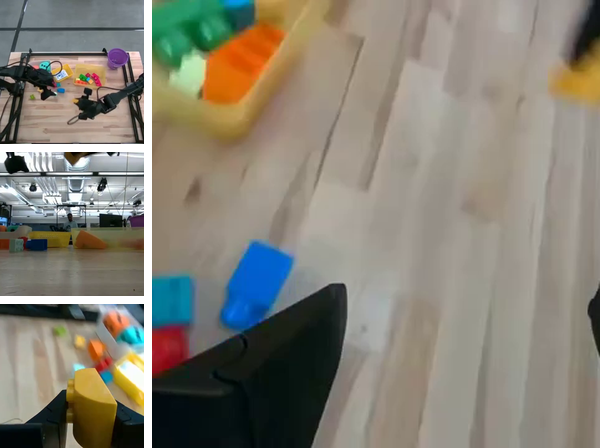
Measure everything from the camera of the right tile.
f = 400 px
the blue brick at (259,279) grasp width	0.032 m.
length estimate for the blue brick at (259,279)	0.060 m.
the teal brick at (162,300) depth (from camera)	0.260 m.
